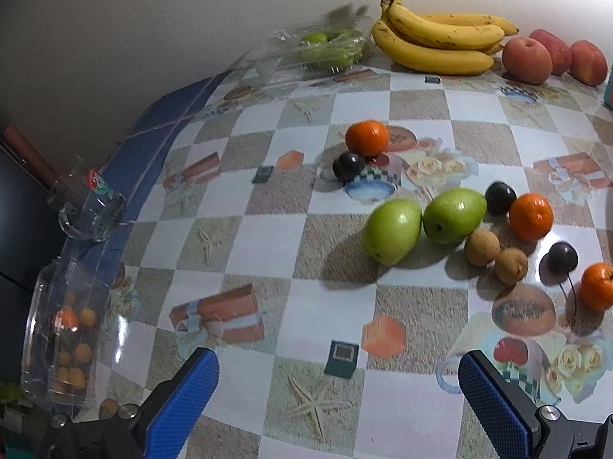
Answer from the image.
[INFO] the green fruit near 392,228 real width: 0.036 meters
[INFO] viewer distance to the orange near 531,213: 0.171 meters
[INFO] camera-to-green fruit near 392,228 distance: 0.186 meters
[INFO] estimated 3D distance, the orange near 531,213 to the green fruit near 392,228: 0.105 meters
